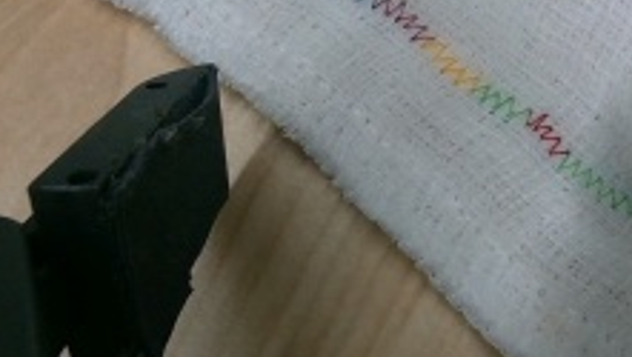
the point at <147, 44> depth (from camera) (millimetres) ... 120
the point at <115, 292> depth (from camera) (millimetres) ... 72
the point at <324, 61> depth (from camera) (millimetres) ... 113
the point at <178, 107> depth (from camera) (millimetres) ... 82
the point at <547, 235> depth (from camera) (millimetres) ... 99
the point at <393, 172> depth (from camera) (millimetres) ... 106
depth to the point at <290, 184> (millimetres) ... 108
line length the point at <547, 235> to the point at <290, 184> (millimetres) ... 44
